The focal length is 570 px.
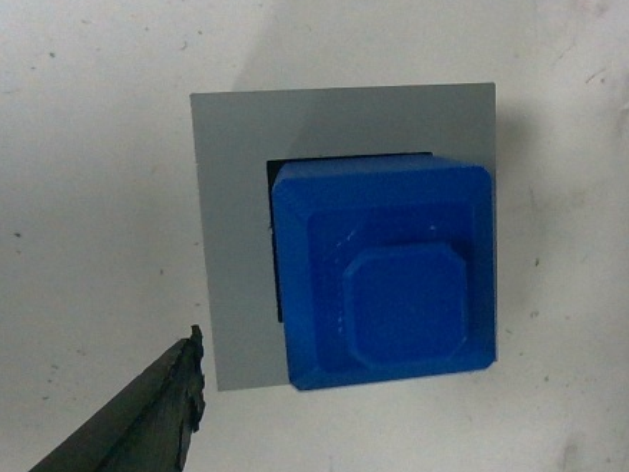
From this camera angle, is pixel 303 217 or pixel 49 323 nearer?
pixel 303 217

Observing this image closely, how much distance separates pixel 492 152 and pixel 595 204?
0.12 metres

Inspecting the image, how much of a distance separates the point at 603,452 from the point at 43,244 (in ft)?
0.92

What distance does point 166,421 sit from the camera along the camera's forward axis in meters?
0.09

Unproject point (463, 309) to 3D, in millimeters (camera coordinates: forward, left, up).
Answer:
(104, -28, -13)

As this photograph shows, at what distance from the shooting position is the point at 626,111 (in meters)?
0.25

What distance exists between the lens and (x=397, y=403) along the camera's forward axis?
10.53 inches

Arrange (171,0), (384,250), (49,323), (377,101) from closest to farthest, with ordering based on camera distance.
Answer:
(384,250) < (377,101) < (171,0) < (49,323)

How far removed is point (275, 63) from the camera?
23.5 cm

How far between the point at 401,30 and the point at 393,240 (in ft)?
0.50

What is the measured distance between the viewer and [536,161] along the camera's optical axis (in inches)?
9.80

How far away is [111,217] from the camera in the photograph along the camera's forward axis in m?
0.24

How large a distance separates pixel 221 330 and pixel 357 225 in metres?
0.08

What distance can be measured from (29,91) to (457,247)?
0.638ft

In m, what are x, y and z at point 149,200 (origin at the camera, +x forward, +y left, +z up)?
(0.242, 0.068, 0.015)

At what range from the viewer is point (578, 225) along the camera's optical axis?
0.840ft

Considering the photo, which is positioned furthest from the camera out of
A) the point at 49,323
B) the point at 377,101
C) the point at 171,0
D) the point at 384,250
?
the point at 49,323

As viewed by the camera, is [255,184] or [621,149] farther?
[621,149]

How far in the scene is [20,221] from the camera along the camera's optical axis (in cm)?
24.1

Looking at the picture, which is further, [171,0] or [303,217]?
[171,0]

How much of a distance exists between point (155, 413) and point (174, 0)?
0.619 feet

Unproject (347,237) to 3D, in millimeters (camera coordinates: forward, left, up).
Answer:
(111, -7, 0)

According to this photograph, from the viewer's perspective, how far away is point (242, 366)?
0.18 metres
